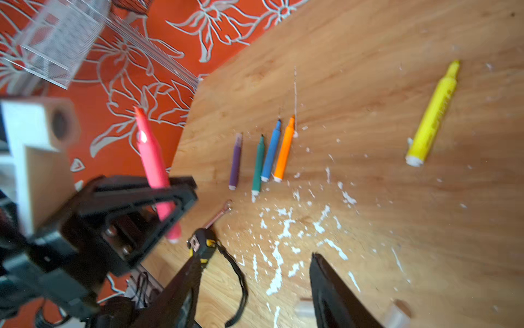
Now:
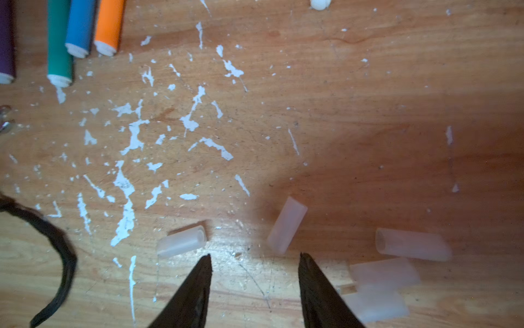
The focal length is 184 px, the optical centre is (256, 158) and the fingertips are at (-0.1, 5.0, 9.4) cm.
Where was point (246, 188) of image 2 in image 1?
[357, 284]
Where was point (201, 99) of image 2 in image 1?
[326, 213]
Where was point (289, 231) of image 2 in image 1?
out of view
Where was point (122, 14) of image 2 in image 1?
[286, 161]
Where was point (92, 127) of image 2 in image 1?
[265, 218]
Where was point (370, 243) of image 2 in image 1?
out of view
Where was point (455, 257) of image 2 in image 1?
out of view
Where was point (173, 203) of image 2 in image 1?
[305, 279]
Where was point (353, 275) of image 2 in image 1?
out of view
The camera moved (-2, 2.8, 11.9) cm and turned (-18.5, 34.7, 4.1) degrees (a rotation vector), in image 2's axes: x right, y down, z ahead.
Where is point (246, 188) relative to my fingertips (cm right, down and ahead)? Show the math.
In image 1: (357, 284)
Lens distortion: small, but non-square pixels can throw off triangulation
Estimated depth ≈ 14.6 cm
Right of the camera ≈ -0.8 cm
Down from the camera ≈ 2.2 cm
Offset = (right, down, depth) − fingertips = (-0.8, 2.2, 14.6) − (-0.1, 5.0, 9.4) = (-0.7, -2.8, 5.2) cm
Would the fingertips close on that exact spot? no
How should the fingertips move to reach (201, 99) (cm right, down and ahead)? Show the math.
In image 1: (326, 213)
Lens distortion: small, but non-square pixels can throw off triangulation
Estimated depth ≈ 15.6 cm
Right of the camera ≈ -4.6 cm
Down from the camera ≈ -4.7 cm
Offset = (right, down, depth) − fingertips = (-4.6, -4.7, 15.6) − (-0.1, 5.0, 9.4) = (-4.5, -9.7, 6.2) cm
Would the fingertips close on that exact spot? no
